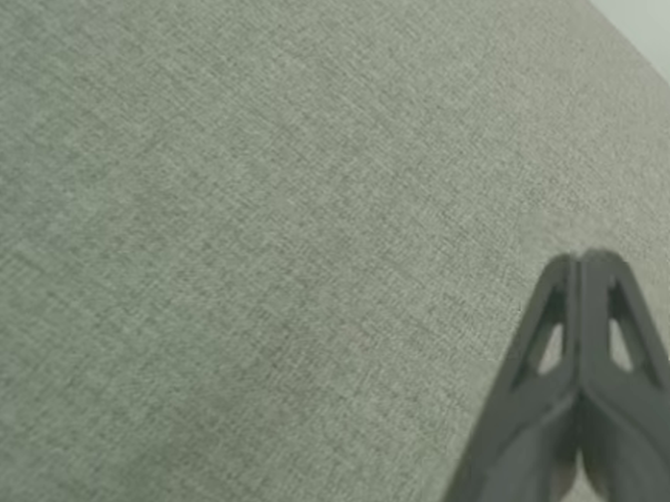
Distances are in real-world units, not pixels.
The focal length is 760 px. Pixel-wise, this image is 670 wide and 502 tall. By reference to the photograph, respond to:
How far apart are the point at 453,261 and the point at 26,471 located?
116mm

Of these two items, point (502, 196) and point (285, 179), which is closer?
point (285, 179)

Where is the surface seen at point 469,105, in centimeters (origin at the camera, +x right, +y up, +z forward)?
(4.6, 5.2, 26.2)

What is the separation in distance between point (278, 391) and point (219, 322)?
2.0cm

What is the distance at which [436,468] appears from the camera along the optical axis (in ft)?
0.61

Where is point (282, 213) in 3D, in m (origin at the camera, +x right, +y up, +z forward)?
(-0.012, 0.010, 0.201)

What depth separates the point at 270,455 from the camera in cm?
17.1

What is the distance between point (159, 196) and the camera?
0.19m

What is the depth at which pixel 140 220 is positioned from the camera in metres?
0.18

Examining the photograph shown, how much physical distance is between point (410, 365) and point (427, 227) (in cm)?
4.6

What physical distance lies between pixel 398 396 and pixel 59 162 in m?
0.09

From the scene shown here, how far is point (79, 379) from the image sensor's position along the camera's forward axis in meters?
0.16

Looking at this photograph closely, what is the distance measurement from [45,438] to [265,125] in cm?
9.6

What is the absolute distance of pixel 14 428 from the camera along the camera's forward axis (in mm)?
153

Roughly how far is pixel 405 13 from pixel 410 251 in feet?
0.34

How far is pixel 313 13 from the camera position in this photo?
0.25 metres

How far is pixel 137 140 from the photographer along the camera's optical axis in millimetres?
194

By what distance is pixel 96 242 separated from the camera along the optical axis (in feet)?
0.58

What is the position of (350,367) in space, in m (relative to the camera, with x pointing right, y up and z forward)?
(0.004, -0.028, 0.188)
